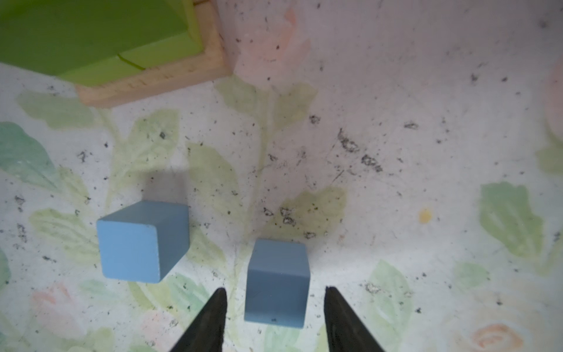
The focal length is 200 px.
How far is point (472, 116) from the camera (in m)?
0.102
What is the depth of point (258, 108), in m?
0.107
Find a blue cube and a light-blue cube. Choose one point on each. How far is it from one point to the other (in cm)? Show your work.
Blue cube: pixel (278, 277), depth ≈ 9.2 cm
Light-blue cube: pixel (143, 235), depth ≈ 9.2 cm
Gap across the image ≈ 6.6 cm
Depth gap = 9.2 − 9.2 = 0.0 cm
Total distance = √(gap across the image² + depth gap²) = √(6.6² + 0.0²) = 6.6 cm
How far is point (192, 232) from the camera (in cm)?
12.4
